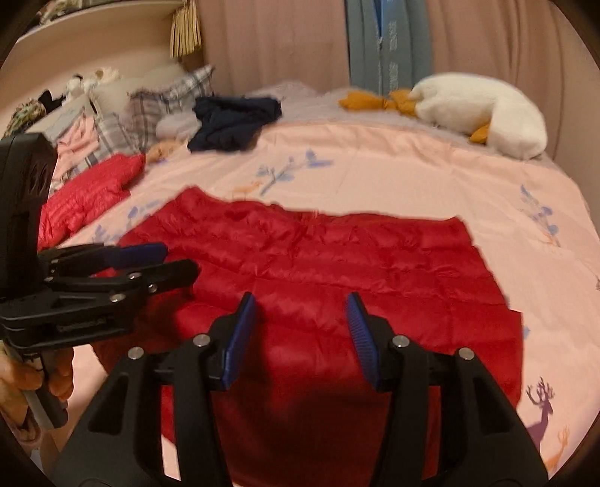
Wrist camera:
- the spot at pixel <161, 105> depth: 82.5 centimeters
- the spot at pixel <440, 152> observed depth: 45.6 centimeters
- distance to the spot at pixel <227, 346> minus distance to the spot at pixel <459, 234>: -11.6 centimeters
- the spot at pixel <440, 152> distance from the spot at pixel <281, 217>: 46.7 centimeters
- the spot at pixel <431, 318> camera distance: 11.9 centimeters
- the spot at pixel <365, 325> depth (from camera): 9.0 centimeters
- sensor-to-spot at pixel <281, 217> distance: 22.1 centimeters
